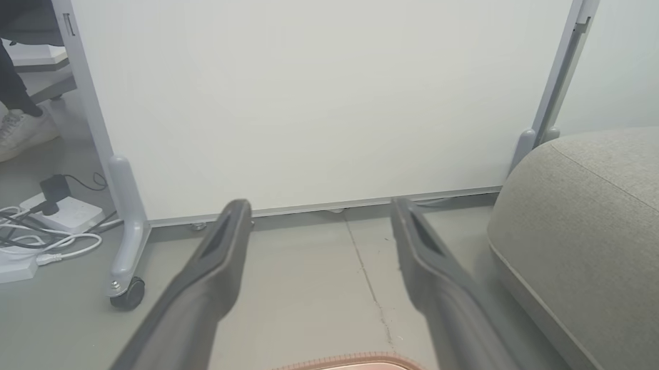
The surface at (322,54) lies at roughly 0.640 metres from the camera.
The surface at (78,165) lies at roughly 1.133 metres from the camera.
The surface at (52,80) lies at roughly 1.382 metres from the camera.
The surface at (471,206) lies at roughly 0.985 metres from the camera.
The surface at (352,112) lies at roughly 0.725 metres from the camera.
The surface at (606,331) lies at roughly 0.447 metres from the camera.
